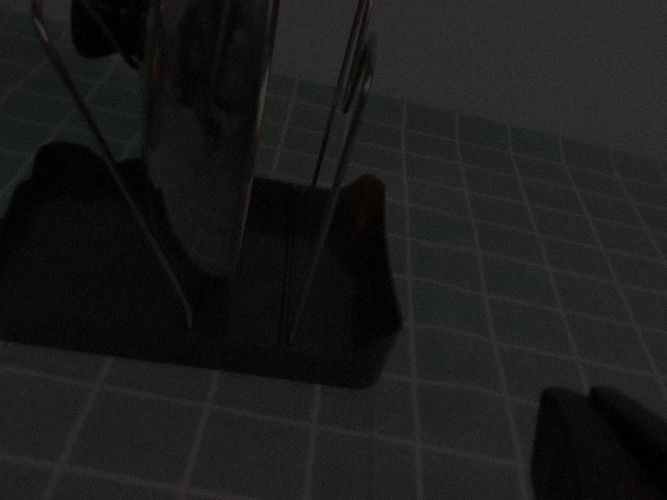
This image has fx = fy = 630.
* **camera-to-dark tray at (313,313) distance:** 364 millimetres.
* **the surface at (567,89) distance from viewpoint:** 583 millimetres.
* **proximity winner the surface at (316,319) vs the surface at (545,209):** The surface at (316,319).
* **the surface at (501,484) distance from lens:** 307 millimetres.
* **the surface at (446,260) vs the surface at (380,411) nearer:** The surface at (380,411).
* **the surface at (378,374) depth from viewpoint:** 332 millimetres.
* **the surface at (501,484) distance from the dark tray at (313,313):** 134 millimetres.
